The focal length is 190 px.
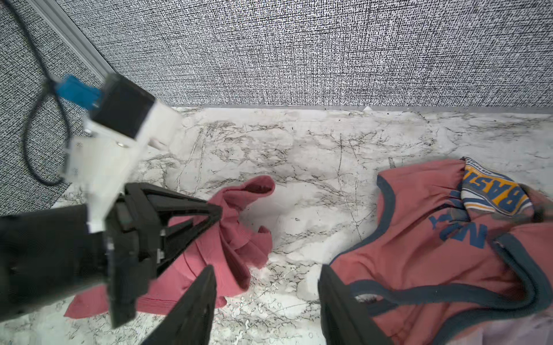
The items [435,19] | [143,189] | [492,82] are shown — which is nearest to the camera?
[143,189]

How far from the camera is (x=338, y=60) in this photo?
0.44 meters

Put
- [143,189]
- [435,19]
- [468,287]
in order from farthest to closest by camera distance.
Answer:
[435,19] > [468,287] > [143,189]

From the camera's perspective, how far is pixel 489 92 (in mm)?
396

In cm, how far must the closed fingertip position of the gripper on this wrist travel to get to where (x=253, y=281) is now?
25.6

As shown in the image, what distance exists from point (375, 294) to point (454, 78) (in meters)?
0.43

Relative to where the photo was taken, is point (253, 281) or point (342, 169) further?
point (342, 169)

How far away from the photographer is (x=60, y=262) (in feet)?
0.38

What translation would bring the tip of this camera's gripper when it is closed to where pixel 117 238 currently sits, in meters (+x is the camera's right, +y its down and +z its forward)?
(-0.087, -0.011, 0.018)

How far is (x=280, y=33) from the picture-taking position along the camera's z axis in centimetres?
43.1

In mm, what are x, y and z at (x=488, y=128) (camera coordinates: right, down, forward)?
(417, -66, 367)

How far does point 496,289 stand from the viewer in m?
0.20

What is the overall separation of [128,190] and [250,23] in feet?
1.40

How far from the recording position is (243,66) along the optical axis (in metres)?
0.52

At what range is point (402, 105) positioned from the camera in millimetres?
464

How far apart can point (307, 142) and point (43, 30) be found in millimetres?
766

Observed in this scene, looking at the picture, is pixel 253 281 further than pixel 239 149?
No

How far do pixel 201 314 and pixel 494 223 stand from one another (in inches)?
12.28

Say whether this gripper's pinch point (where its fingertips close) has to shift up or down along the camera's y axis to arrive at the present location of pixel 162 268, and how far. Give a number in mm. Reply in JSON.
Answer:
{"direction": "down", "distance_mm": 32}

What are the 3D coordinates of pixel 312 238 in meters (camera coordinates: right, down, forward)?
(0.075, 0.117, 0.331)

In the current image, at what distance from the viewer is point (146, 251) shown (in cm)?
12.8

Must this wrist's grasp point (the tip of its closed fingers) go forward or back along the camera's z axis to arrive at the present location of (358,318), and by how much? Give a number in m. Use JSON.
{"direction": "back", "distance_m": 0.033}

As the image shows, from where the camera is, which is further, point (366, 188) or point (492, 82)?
point (492, 82)

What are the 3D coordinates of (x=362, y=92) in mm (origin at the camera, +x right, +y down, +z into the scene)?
(228, -168, 473)

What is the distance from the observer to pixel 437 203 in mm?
258

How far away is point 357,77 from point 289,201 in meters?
0.32

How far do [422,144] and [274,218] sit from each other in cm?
32.0
